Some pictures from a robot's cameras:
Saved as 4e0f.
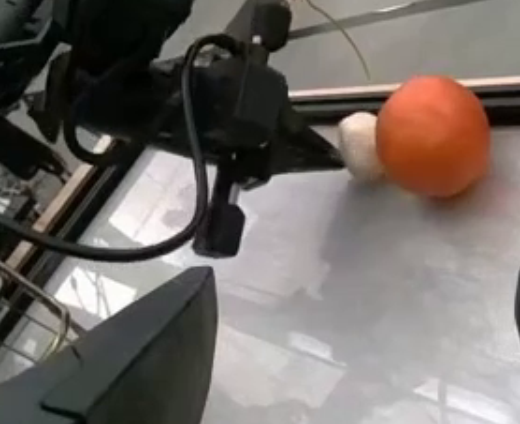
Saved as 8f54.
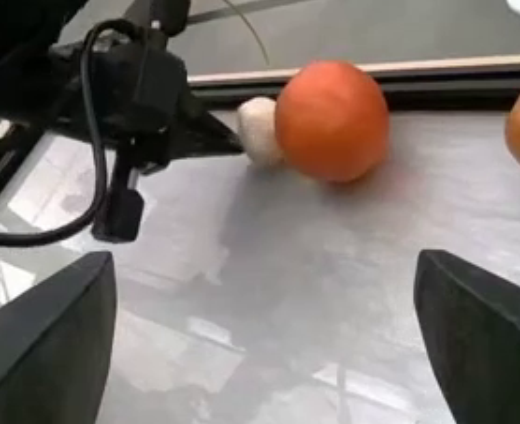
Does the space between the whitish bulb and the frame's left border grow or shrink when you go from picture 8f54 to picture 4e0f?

grow

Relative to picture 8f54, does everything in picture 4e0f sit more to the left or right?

right

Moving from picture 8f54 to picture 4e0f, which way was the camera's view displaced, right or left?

left

